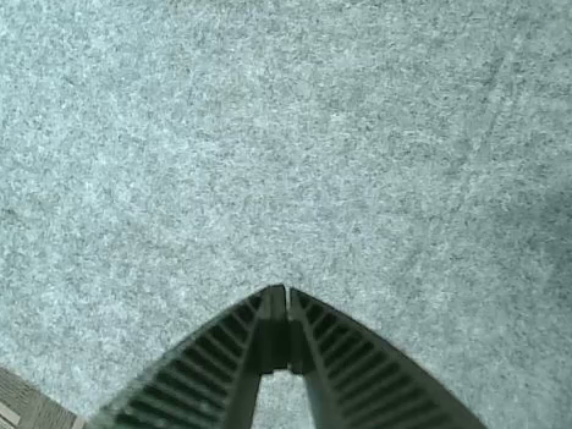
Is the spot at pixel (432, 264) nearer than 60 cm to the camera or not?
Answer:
Yes.
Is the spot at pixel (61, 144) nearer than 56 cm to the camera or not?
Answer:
Yes.
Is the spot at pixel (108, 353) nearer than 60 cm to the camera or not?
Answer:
Yes.
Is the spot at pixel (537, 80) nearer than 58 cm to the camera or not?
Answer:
Yes.
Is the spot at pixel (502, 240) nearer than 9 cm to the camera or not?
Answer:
No.
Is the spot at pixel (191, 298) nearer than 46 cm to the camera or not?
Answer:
Yes.
